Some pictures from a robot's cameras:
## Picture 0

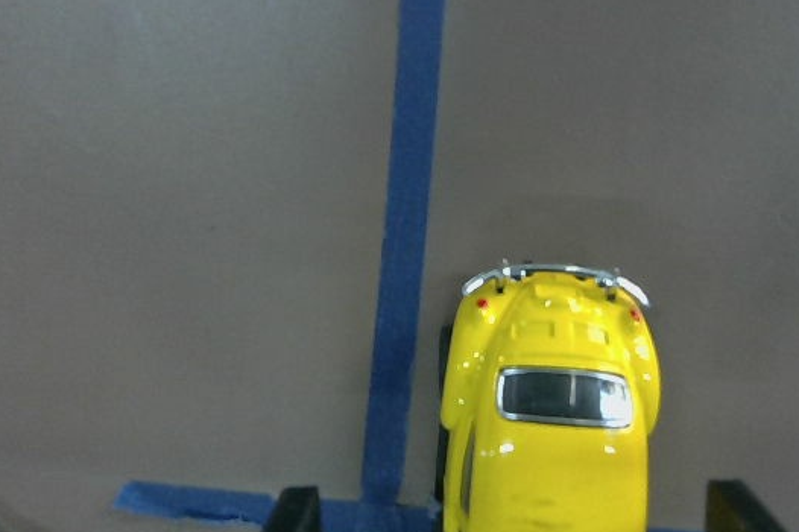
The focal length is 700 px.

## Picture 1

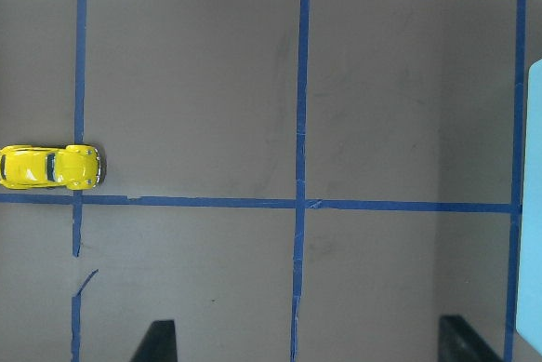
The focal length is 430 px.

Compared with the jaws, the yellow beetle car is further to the left in the image.
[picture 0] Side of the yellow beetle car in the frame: right.
